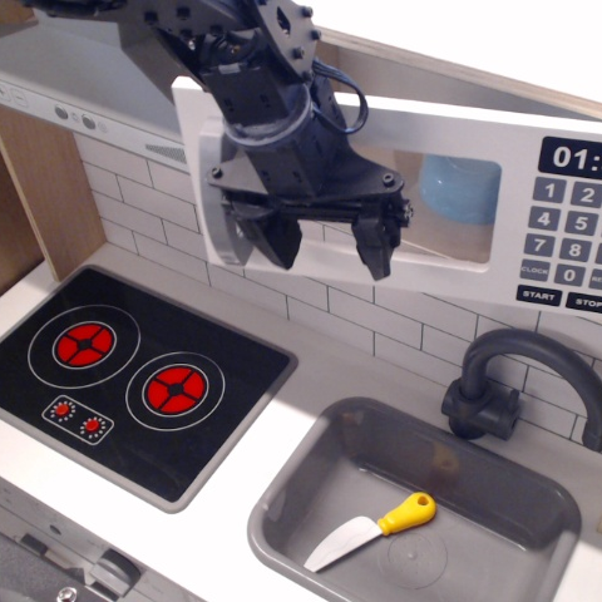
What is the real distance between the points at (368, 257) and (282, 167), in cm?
6.6
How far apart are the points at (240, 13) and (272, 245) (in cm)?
15.0
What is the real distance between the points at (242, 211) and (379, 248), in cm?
7.2
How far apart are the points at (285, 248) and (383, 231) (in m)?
0.073
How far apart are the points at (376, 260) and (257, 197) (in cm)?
7.0
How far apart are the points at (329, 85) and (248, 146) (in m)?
0.055
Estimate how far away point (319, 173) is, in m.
0.354
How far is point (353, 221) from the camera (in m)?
0.364
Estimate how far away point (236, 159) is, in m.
0.384
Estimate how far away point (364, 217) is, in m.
0.359
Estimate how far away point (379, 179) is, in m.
0.349
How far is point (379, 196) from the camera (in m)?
0.359
